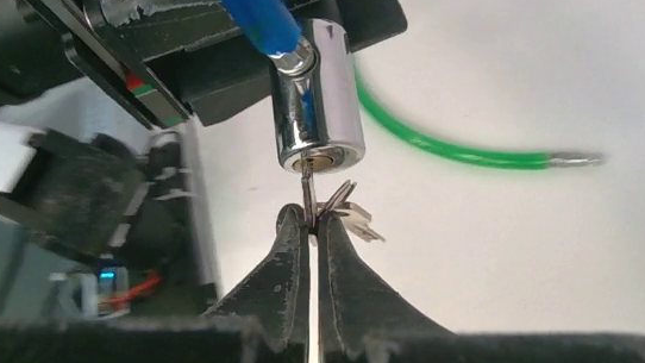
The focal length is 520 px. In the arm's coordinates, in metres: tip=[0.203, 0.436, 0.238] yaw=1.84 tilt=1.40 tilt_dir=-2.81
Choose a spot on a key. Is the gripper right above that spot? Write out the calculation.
Key: pixel (306, 191)
Where the gripper would land: (446, 346)
Gap right in the picture ≈ 0.002 m
Gap up in the picture ≈ 0.005 m
Picture right, in the arm's axes = (cos(yaw), sin(yaw)) = (cos(1.84), sin(1.84)) = (-0.266, 0.964)
Picture up, in the arm's axes = (-sin(yaw), cos(yaw)) = (-0.964, -0.266)
Move = gap right × picture right + gap up × picture up = 0.002 × (-0.266, 0.964) + 0.005 × (-0.964, -0.266) = (-0.005, 0.001) m
Target = tip + move = (0.203, 0.436) + (-0.005, 0.001) = (0.198, 0.437) m
Distance to move = √((-0.005)² + 0.001²) = 0.005 m
Lined up (within 0.02 m)? 0.005 < 0.02, so yes
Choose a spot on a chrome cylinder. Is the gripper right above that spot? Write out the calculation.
Chrome cylinder: pixel (318, 111)
Where the gripper would land: (446, 346)
Gap right in the picture ≈ 0.010 m (as if seen from straight overhead; perspective puts the point's pixel left of the landing spot)
Gap up in the picture ≈ 0.021 m
Picture right, in the arm's axes = (cos(yaw), sin(yaw)) = (cos(1.84), sin(1.84)) = (-0.266, 0.964)
Picture up, in the arm's axes = (-sin(yaw), cos(yaw)) = (-0.964, -0.266)
Move = gap right × picture right + gap up × picture up = 0.010 × (-0.266, 0.964) + 0.021 × (-0.964, -0.266) = (-0.023, 0.004) m
Target = tip + move = (0.203, 0.436) + (-0.023, 0.004) = (0.180, 0.440) m
Distance to move = √((-0.023)² + 0.004²) = 0.023 m
Lined up (within 0.02 m)? 0.023 ≥ 0.02, so no
